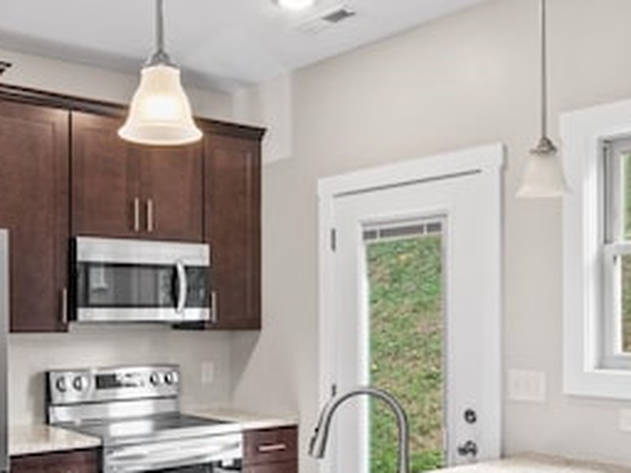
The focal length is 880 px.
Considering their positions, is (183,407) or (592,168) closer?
(592,168)

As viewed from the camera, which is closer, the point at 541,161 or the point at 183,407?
the point at 541,161

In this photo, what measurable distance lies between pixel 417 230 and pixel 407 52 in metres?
0.78

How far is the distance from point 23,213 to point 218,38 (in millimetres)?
1181

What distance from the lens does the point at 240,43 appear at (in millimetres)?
4129

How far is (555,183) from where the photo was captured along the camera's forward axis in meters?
2.67

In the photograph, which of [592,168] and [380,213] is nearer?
[592,168]

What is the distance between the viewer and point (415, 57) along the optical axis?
3901 millimetres

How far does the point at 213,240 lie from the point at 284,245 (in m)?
0.37

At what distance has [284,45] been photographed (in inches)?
164

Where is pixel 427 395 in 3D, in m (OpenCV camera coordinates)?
(0.47, 0.68, 3.73)

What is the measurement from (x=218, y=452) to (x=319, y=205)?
128cm

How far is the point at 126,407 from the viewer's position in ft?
14.3

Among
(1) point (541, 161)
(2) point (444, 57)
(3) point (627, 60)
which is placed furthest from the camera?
(2) point (444, 57)

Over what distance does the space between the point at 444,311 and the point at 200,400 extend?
66.2 inches

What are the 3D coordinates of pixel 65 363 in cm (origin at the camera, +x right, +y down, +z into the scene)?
(-124, 63, 424)

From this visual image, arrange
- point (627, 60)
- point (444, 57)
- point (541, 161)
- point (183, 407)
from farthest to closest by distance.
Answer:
1. point (183, 407)
2. point (444, 57)
3. point (627, 60)
4. point (541, 161)

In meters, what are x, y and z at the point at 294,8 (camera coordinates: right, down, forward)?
(-0.09, -0.93, 3.69)

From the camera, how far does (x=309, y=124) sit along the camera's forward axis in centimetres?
444

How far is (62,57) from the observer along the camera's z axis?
431 cm

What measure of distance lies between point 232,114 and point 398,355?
1791 millimetres

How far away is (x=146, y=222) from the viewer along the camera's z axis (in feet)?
14.0

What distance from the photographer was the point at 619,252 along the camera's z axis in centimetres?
322
